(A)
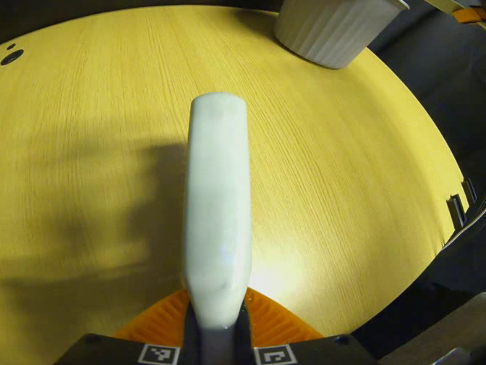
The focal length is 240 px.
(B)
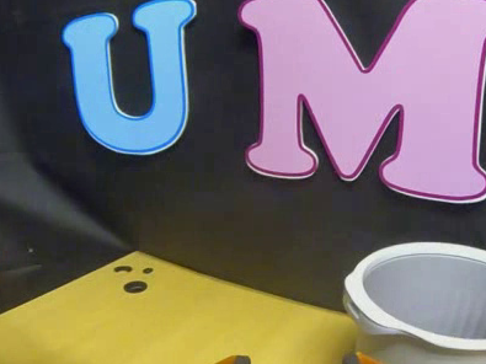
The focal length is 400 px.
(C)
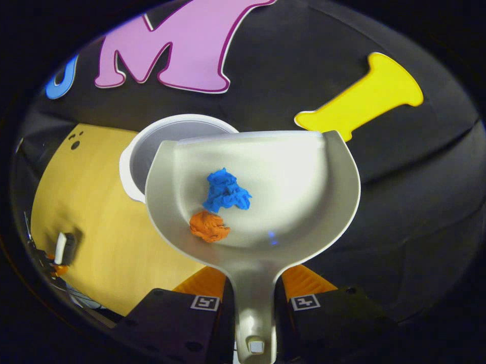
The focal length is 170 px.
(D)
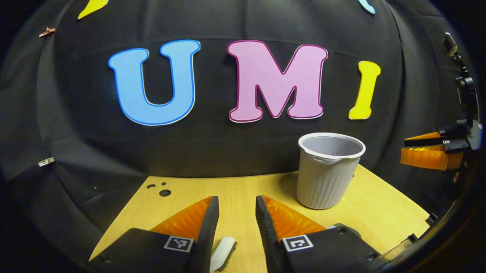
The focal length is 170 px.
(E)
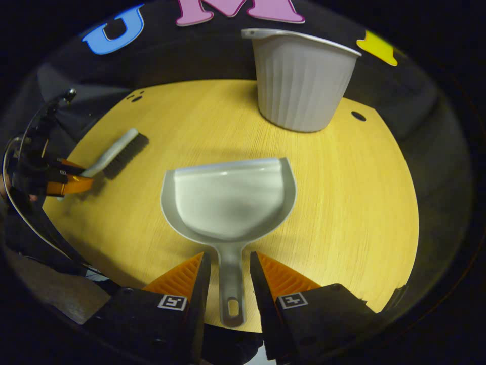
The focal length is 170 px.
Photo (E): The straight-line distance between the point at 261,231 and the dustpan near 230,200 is 7.0 cm.
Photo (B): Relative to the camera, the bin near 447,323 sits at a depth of 44.7 cm.
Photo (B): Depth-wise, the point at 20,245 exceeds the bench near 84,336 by 25.1 cm.
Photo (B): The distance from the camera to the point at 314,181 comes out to 55.4 cm.
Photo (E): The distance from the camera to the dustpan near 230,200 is 23.6 cm.
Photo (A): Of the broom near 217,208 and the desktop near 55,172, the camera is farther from the desktop.
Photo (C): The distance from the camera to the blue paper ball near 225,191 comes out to 15.6 cm.
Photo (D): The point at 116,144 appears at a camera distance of 41.3 cm.
